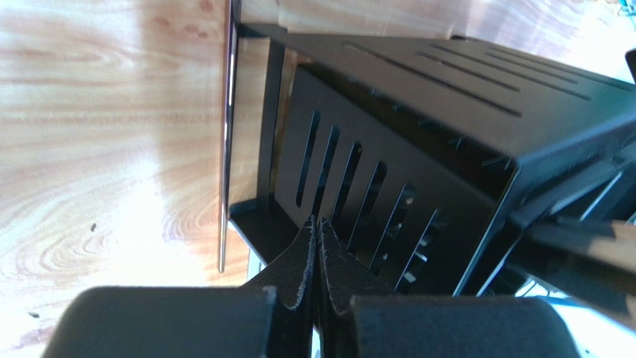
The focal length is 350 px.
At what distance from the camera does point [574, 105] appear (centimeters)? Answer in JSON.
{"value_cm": 15.4}
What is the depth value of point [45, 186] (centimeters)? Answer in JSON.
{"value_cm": 14.0}
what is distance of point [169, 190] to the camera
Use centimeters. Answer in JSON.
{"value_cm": 17.5}
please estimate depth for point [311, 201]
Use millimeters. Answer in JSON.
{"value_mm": 183}
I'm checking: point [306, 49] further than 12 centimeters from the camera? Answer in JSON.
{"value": true}
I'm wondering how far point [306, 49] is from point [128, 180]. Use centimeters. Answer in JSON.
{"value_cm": 10.0}
